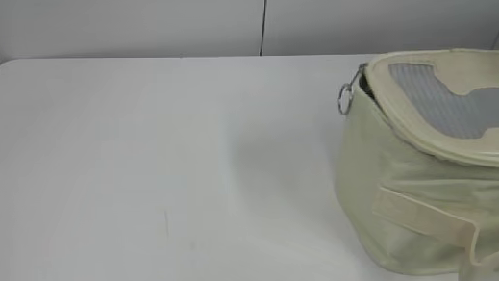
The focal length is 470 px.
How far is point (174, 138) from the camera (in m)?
0.540
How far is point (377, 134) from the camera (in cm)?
33.9
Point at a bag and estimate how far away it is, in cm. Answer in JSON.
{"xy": [431, 175], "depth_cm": 31.6}
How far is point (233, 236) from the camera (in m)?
0.441
